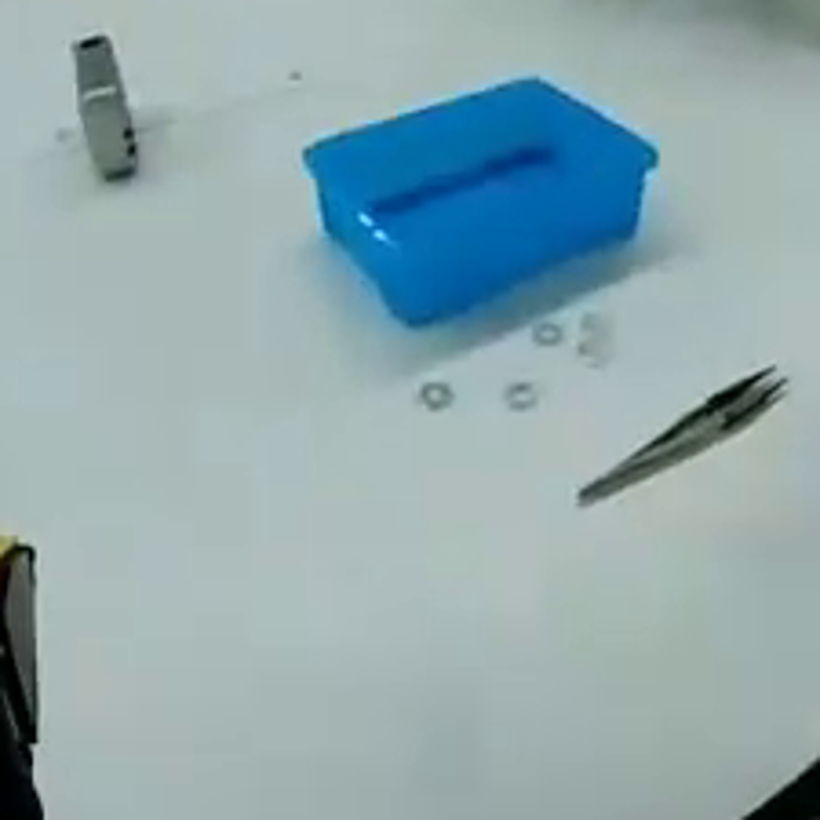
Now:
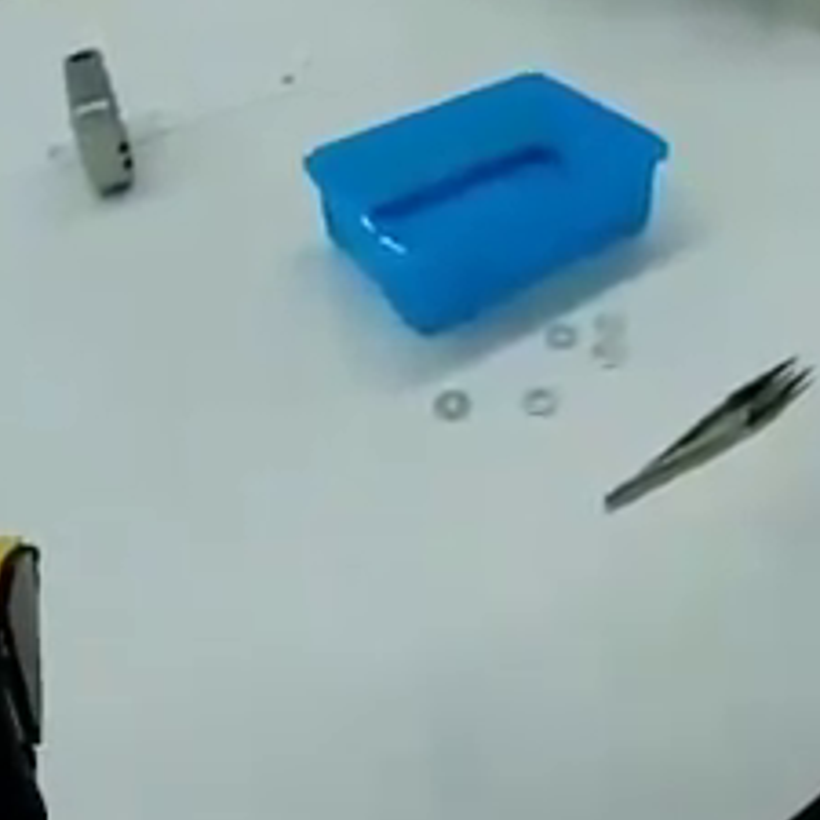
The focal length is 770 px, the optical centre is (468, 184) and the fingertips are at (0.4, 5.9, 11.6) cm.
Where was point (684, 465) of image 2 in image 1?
[660, 464]
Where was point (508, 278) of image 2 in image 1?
[498, 275]
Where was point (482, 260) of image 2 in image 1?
[474, 257]
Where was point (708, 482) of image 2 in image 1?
[684, 482]
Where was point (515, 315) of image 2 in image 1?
[504, 311]
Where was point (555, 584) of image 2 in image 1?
[536, 580]
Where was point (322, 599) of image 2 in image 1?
[305, 583]
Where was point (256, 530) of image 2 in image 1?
[244, 513]
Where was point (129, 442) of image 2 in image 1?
[123, 425]
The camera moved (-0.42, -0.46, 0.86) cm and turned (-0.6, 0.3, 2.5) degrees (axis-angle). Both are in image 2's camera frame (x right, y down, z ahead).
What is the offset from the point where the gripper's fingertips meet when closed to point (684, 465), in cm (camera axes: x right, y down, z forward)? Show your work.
Match in image 1: (660, 464)
Lens distortion: too large to triangulate
Depth by eye ≈ 29.6 cm
Right of the camera ≈ 9.0 cm
Down from the camera ≈ 11.7 cm
From the fingertips = (right, down, depth) - fingertips = (9.0, 11.7, 29.6) - (0.4, 5.9, 11.6) = (8.6, 5.8, 18.0) cm
Between the fingers? no
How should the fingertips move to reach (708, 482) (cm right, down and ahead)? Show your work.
Match in image 1: (684, 482)
Lens distortion: too large to triangulate
Depth by eye ≈ 28.8 cm
Right of the camera ≈ 9.9 cm
Down from the camera ≈ 12.2 cm
From the fingertips = (right, down, depth) - fingertips = (9.9, 12.2, 28.8) - (0.4, 5.9, 11.6) = (9.5, 6.3, 17.2) cm
Between the fingers? no
